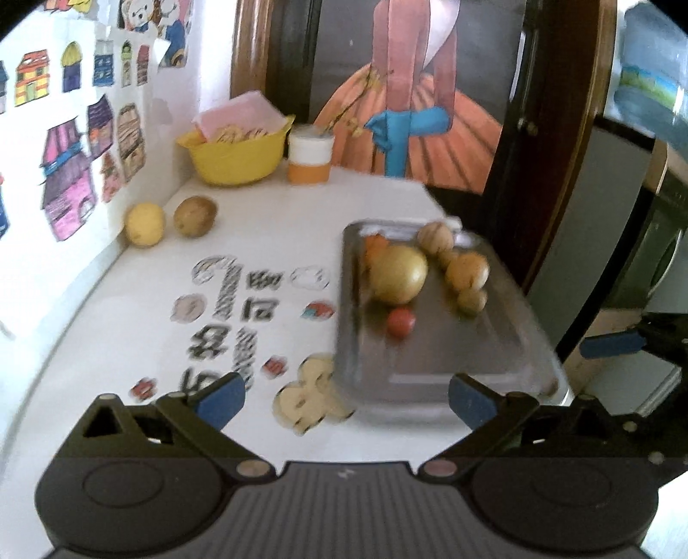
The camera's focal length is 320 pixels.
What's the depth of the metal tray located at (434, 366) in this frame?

The metal tray located at (434, 366) sits about 26.0 cm away.

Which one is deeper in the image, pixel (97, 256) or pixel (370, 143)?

Pixel (370, 143) is more distant.

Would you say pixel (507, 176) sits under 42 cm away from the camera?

No.

